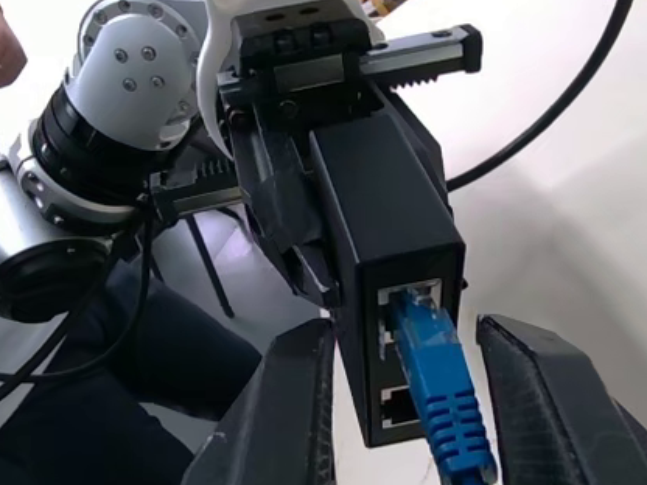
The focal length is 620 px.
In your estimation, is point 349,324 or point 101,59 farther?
point 101,59

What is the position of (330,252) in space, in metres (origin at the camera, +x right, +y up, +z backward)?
(0.002, -0.002, -0.122)

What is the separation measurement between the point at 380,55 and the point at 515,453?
0.120m

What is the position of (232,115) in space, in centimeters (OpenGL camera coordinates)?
(-2.3, 3.3, -16.4)

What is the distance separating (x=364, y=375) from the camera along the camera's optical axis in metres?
0.119

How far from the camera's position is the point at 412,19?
0.569 metres

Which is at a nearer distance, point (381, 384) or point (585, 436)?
point (585, 436)

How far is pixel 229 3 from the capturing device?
0.171m

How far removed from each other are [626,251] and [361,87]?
136 mm

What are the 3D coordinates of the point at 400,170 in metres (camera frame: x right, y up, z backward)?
(0.015, 0.014, -0.120)

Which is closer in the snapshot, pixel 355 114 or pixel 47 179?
pixel 355 114

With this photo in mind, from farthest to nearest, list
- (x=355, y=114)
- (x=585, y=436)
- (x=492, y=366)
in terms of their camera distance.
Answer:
(x=355, y=114), (x=492, y=366), (x=585, y=436)

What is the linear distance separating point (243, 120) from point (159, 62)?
111 millimetres

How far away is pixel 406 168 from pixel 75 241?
238 mm

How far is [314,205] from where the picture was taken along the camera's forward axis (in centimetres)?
12.8

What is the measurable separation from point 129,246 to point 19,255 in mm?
58

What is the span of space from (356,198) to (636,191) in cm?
19.1

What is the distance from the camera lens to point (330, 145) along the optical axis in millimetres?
128

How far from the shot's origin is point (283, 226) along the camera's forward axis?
12.4cm

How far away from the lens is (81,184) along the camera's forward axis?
29.7cm

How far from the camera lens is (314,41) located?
167mm

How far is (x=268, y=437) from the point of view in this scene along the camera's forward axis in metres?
0.066

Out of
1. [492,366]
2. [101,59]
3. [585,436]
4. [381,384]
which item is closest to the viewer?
[585,436]
